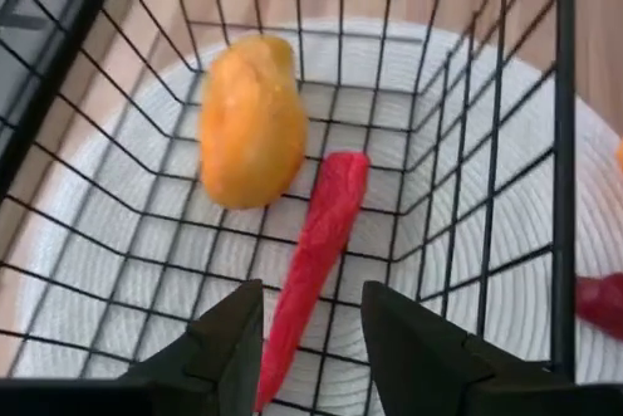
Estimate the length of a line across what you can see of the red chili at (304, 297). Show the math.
True span ≈ 13.7 cm
Edges: (271, 402), (352, 150)
Span in the image = √((352 − 271)² + (402 − 150)²) = 265 px
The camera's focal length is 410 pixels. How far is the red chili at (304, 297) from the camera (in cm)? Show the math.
Distance = focal length × true span ÷ span in the image = 410 × 13.7 ÷ 265 = 21.2 cm
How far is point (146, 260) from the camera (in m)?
0.233
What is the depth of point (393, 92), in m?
0.257
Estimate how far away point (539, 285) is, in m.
0.207
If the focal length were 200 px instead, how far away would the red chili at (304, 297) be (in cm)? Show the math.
Distance = focal length × true span ÷ span in the image = 200 × 13.7 ÷ 265 = 10.3 cm
